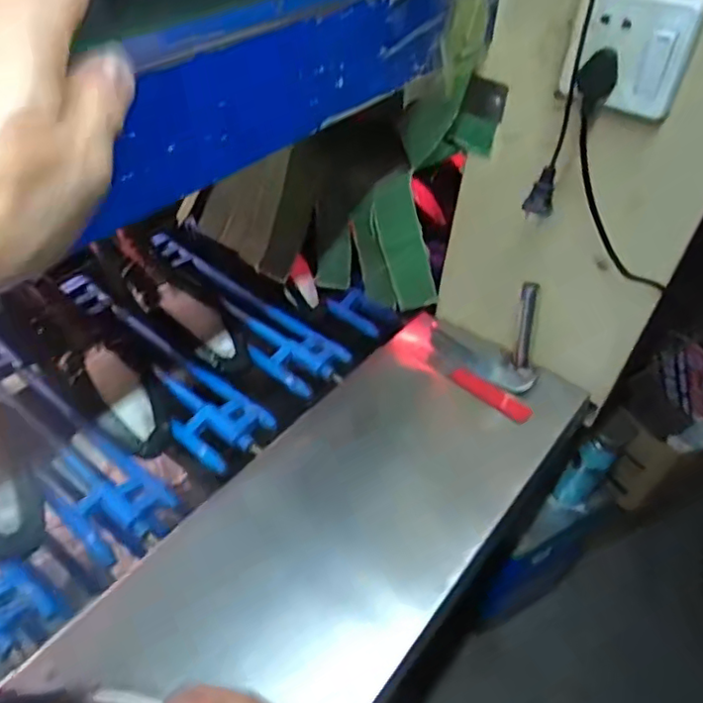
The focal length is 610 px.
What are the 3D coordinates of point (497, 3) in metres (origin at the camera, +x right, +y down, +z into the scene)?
(0.135, -0.322, 0.564)

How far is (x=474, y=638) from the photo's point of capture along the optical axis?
4.091 feet

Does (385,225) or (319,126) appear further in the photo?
(385,225)

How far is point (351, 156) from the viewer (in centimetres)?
75.7

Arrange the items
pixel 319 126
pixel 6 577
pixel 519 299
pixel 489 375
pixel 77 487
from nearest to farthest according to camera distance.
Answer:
1. pixel 319 126
2. pixel 6 577
3. pixel 77 487
4. pixel 519 299
5. pixel 489 375

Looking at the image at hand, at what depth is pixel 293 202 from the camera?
81.3 cm

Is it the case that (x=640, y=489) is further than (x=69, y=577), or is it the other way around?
(x=640, y=489)

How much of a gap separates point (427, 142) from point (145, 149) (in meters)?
0.351

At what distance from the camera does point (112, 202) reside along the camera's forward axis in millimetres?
316

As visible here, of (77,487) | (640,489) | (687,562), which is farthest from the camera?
(687,562)

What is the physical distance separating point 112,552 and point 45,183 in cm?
53.6

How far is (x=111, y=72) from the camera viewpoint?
0.686ft

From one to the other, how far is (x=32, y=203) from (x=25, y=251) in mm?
13

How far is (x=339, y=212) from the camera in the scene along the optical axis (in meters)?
0.798

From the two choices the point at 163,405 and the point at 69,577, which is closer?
the point at 69,577

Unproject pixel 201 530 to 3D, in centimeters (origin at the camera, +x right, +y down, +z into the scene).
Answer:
(-17.4, 20.7, 70.6)

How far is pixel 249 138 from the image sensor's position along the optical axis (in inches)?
14.86

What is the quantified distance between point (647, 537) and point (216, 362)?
1073 mm

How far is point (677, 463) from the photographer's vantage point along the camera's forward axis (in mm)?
1213

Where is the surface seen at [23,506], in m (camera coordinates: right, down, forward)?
(-0.325, 0.153, 0.603)

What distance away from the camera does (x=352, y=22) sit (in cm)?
40.3

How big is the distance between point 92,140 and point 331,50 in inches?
10.41

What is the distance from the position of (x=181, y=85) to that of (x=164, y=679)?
644mm
